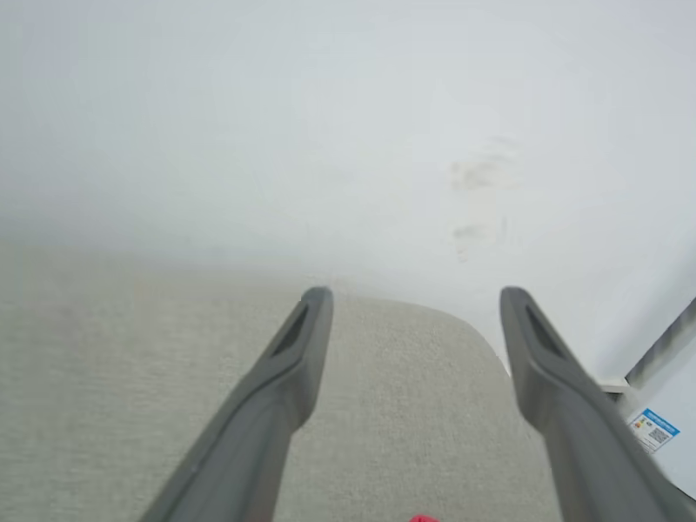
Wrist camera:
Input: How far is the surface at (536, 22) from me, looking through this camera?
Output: 462 mm
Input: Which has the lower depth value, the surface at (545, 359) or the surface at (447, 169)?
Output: the surface at (545, 359)
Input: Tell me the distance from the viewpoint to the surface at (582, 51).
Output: 478 mm
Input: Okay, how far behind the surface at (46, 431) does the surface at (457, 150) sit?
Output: 268 mm
